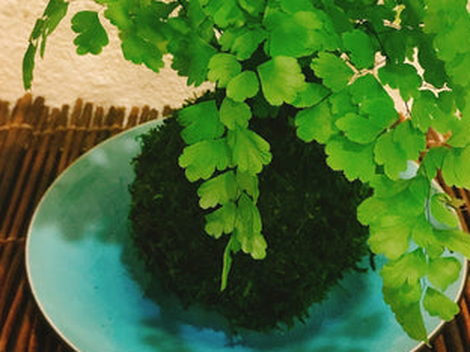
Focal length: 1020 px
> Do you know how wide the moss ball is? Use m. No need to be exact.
0.10
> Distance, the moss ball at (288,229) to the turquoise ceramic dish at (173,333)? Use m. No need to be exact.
0.07
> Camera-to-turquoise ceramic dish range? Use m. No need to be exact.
0.46
